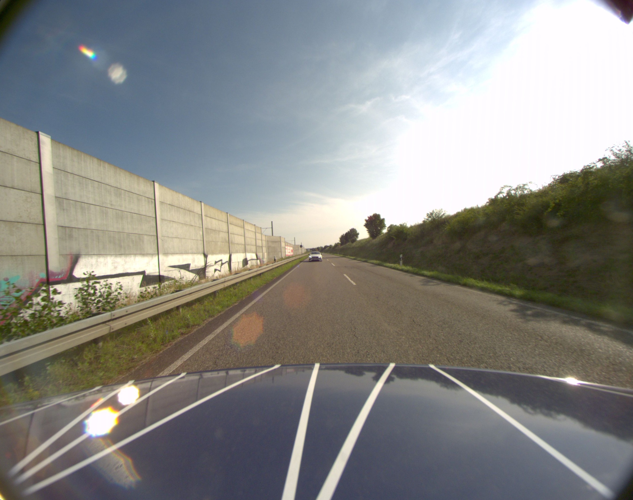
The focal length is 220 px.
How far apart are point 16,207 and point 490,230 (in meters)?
21.9

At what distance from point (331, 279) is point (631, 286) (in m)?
9.95

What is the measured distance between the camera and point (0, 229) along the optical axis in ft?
20.6

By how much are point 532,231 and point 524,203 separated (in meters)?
3.50

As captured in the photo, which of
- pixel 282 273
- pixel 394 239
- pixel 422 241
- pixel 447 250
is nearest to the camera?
pixel 282 273

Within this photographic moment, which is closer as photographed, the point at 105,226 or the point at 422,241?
the point at 105,226

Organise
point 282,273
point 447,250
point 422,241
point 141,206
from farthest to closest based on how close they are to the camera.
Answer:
point 422,241, point 447,250, point 282,273, point 141,206

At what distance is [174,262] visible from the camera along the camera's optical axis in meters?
13.7

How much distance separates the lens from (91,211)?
888 centimetres

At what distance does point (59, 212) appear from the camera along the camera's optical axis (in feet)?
25.4

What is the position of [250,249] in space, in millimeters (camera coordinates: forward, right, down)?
(29255, -8785, -345)

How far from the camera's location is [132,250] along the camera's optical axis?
10.7 meters

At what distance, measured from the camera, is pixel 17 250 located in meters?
6.62

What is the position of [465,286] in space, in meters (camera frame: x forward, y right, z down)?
(8.47, 5.63, 1.28)

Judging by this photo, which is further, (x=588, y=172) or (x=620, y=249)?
(x=588, y=172)

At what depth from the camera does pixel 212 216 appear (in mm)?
19012

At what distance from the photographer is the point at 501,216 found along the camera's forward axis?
14.3 m

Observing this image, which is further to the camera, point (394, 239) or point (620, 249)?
point (394, 239)

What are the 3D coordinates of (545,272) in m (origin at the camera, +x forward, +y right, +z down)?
(8.78, 8.99, 0.77)

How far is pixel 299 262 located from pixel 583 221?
2411 centimetres

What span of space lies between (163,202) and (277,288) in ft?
29.7

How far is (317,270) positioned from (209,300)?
10.5 meters

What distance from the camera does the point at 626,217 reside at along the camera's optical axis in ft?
25.9
